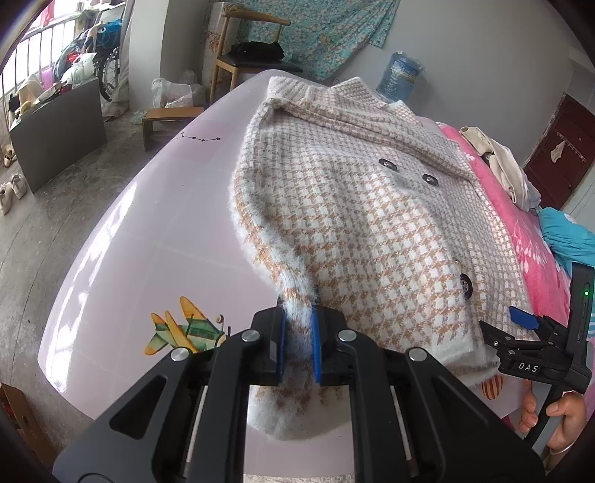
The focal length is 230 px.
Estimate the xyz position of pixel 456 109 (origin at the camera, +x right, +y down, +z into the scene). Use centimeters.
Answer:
(145.9, -118.9, 149.4)

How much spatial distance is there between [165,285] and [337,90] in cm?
52.2

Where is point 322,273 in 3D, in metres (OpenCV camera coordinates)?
(0.016, 0.025, 0.155)

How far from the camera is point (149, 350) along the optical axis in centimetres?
11.0

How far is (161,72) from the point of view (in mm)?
924

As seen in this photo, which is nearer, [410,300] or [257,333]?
[257,333]

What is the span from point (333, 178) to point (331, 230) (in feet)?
0.228

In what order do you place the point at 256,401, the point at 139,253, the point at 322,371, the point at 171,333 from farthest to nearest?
the point at 139,253, the point at 171,333, the point at 256,401, the point at 322,371

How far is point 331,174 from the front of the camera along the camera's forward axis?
0.738 feet

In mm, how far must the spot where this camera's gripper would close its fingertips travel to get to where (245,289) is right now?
42

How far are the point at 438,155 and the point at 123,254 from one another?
1.523 ft

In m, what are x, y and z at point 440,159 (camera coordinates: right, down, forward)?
(0.255, -0.142, 0.339)

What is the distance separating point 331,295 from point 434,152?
0.346m

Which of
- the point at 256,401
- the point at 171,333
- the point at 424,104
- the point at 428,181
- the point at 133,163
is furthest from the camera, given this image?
the point at 424,104

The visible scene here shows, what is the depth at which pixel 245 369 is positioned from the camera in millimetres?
66

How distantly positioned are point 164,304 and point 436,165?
45.0cm

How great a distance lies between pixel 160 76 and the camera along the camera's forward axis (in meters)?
0.938

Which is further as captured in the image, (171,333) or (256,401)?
(171,333)

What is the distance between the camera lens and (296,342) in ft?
0.342

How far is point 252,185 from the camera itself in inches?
7.55

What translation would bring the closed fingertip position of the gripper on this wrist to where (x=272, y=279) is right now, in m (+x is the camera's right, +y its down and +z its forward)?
(-0.016, -0.009, 0.007)

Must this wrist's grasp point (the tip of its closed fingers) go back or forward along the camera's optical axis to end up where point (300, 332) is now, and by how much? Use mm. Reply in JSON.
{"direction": "back", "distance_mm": 24}

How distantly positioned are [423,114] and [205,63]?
1849 mm

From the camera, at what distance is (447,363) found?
4.77 inches

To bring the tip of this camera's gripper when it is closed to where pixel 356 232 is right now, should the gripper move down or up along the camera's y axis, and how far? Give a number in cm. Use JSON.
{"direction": "up", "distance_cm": 3.9}

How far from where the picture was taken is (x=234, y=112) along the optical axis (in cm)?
29.7
